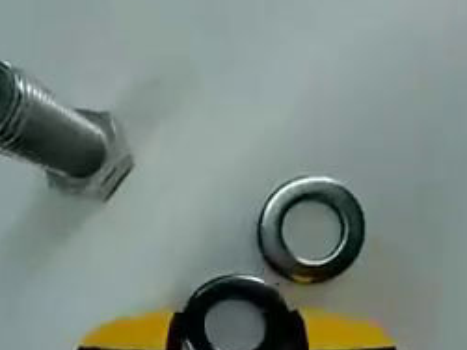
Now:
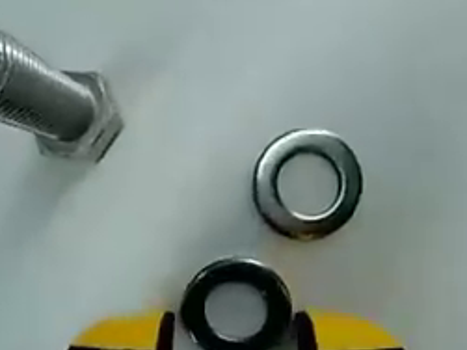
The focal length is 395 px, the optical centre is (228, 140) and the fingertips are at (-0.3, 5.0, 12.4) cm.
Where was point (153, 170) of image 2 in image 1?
[161, 209]
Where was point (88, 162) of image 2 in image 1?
[97, 200]
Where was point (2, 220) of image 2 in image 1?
[8, 248]
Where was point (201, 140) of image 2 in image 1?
[209, 183]
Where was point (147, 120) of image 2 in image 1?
[156, 160]
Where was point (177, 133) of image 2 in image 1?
[186, 174]
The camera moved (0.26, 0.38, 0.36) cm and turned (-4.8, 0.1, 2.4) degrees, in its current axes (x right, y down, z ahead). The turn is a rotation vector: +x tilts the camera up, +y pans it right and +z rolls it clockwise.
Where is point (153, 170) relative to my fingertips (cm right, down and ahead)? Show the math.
Same point in image 1: (161, 209)
Lens distortion: small
Without the rotation = (161, 209) rotated by (4.8, -0.1, -2.4) degrees = (163, 178)
Disparity in x = 163 - 153 = 10 px
Pixels from centre = 163 - 228 = -65 px
Depth = (focal length * move right - pixels from centre * move ahead) / disparity = (395 * 0.26 - (-65) * 0.36) / 10 = (102.7 - (-23.4)) / 10 = 126.1 / 10 = 12.6 cm
Right of the camera = (x - centre x) * depth / focal length = (153 - 228) * 12.6 / 395 = -2.4 cm
Down from the camera = (y - centre y) * depth / focal length = (170 - 140) * 12.6 / 395 = 1.0 cm
From the fingertips = (right, down, depth) - fingertips = (-2.4, 1.0, 12.6) - (-0.3, 5.0, 12.4) = (-2.1, -4.0, 0.2) cm
Between the fingers? no
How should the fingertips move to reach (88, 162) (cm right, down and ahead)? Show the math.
Same point in image 1: (97, 200)
Lens distortion: too large to triangulate
Depth by eye: about 13.2 cm
Right of the camera: about -4.9 cm
Down from the camera: about 0.8 cm
From the fingertips = (right, down, depth) - fingertips = (-4.9, 0.8, 13.2) - (-0.3, 5.0, 12.4) = (-4.6, -4.2, 0.8) cm
Between the fingers? no
